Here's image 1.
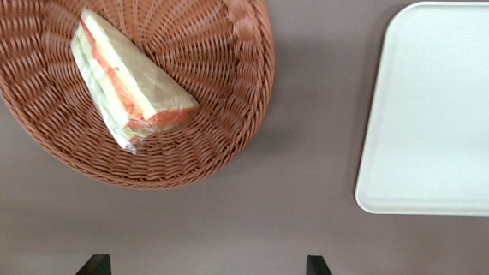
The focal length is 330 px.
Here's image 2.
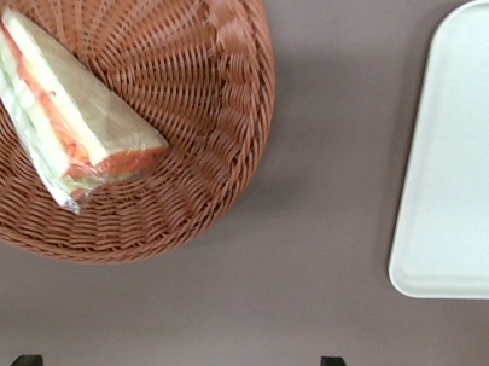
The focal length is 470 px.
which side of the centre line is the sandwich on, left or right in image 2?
Left.
